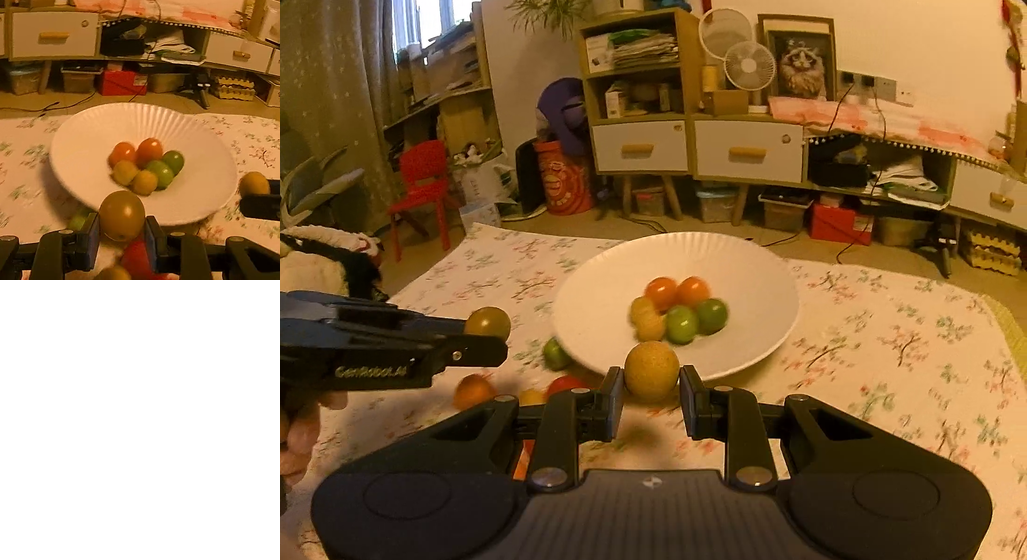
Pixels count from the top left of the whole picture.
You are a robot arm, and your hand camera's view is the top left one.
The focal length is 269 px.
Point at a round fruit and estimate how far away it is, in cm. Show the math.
Position in the image: (122, 215)
Edges: (119, 191), (126, 244)
Apparent size = sqrt((126 - 119)^2 + (244 - 191)^2) = 53 px
Physical size ≈ 3.0 cm
Distance from the camera = focal length * physical size / apparent size = 269 * 3.0 / 53 = 15.2 cm
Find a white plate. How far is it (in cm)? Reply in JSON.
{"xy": [201, 143], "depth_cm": 33.7}
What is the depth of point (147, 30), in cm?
114.9
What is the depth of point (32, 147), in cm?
33.2
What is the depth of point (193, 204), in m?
0.257
